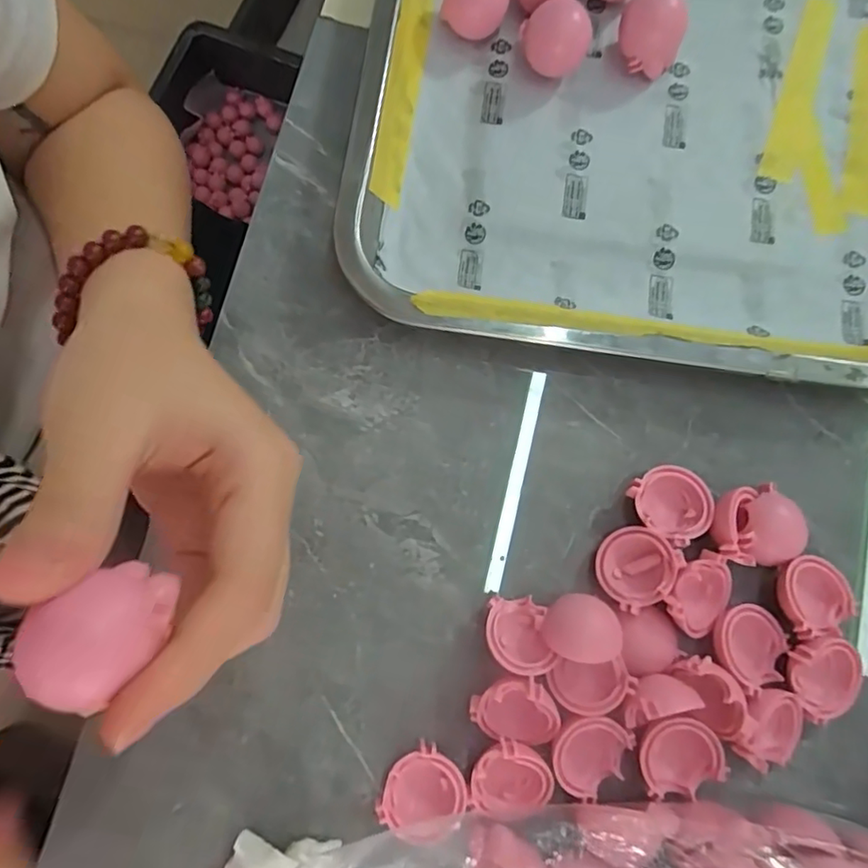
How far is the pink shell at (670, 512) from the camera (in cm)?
23.0
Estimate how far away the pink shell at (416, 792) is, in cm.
21.2
